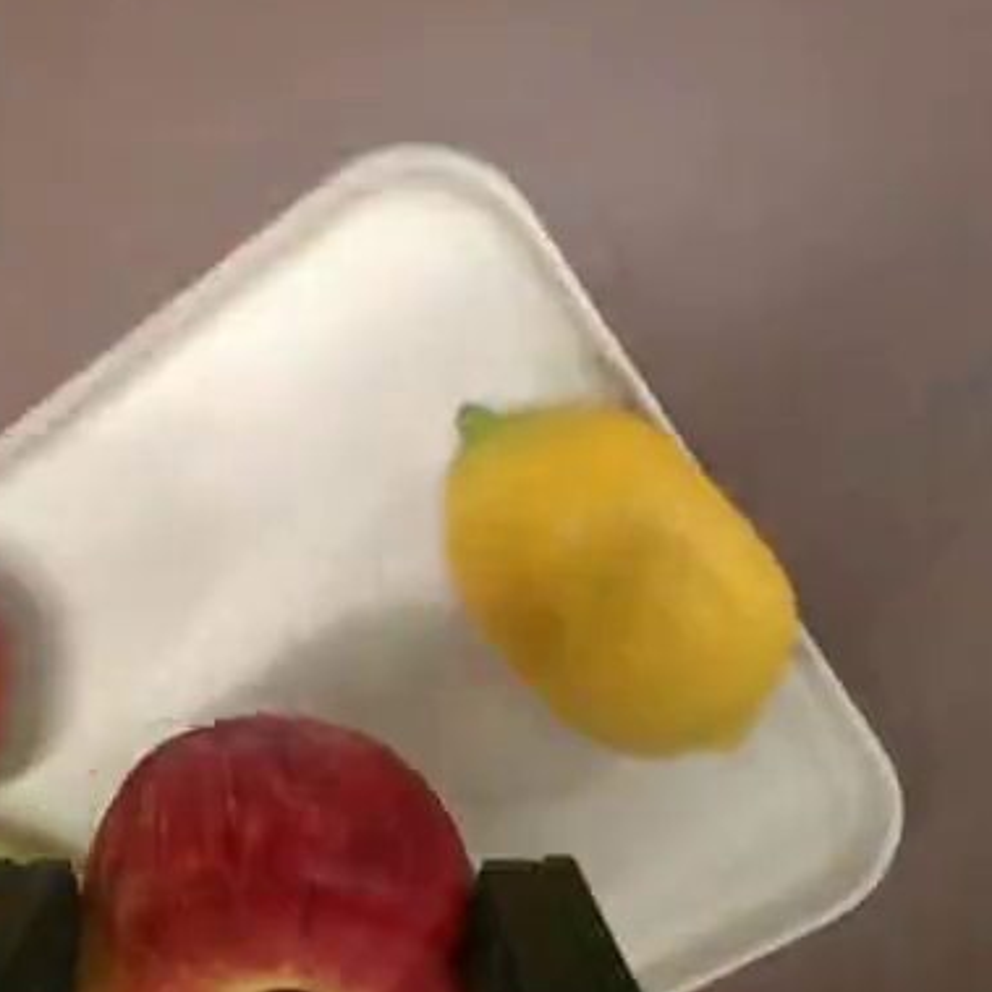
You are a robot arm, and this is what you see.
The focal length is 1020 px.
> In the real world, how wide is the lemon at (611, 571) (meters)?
0.056 meters
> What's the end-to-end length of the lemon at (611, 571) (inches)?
3.7 inches
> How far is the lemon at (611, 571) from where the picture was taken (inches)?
8.0 inches
